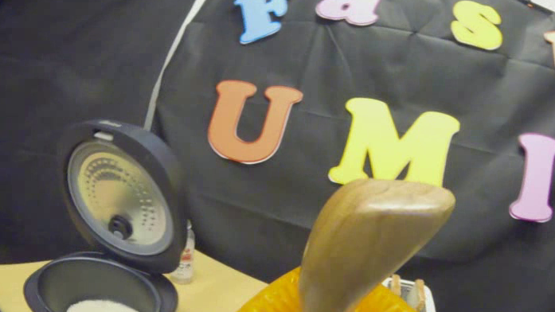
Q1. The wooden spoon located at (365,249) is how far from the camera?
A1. 67 mm.

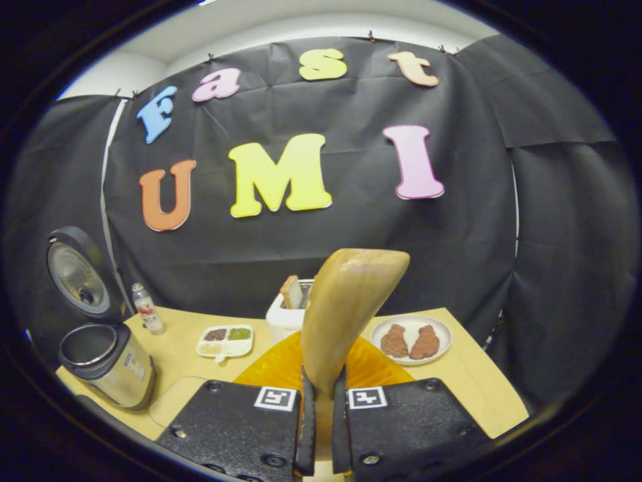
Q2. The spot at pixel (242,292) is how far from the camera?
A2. 728 mm.

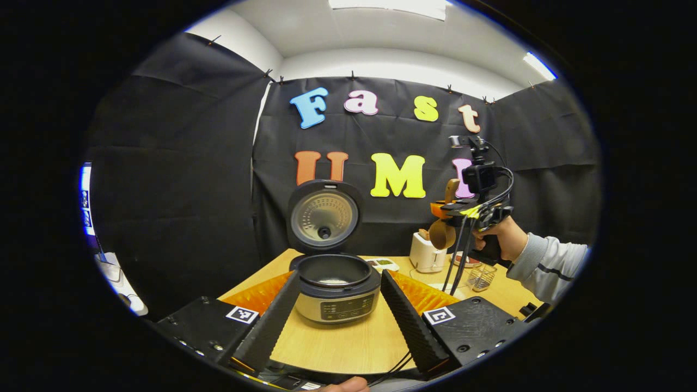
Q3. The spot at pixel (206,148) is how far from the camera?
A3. 601 mm.

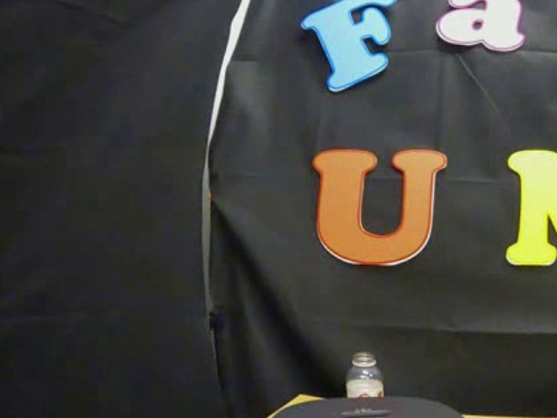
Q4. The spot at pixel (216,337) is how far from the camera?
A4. 1033 mm.

